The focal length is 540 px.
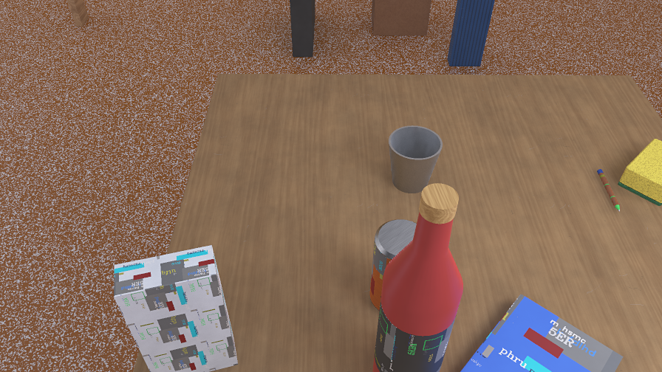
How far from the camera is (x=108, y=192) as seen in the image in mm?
1759

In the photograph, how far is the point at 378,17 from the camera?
7.987ft

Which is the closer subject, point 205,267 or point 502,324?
point 205,267

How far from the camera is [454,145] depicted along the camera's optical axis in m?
0.951

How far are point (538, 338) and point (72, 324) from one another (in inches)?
47.46

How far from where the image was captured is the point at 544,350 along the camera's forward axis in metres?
0.645

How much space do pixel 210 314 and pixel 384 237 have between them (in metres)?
0.216

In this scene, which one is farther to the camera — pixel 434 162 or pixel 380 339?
pixel 434 162

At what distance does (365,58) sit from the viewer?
7.727ft

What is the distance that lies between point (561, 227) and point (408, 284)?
43.0 centimetres

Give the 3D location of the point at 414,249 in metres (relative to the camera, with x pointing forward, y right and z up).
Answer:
(0.474, 0.074, -0.055)

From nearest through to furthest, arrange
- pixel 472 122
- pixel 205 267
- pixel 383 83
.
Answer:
pixel 205 267
pixel 472 122
pixel 383 83

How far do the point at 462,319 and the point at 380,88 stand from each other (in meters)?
0.532

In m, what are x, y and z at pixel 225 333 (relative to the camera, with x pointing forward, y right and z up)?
(0.602, -0.117, -0.165)

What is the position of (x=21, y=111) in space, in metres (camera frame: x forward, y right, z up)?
(2.074, -1.187, 0.285)

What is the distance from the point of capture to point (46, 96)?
2.149 meters

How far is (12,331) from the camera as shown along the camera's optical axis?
4.567ft

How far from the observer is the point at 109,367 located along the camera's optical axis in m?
1.322

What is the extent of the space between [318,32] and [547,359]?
2119 mm

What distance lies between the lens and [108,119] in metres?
2.038

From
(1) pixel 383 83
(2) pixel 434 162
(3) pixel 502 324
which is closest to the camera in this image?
(3) pixel 502 324

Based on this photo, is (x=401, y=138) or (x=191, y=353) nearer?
(x=191, y=353)

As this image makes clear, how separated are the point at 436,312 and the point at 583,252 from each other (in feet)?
1.300
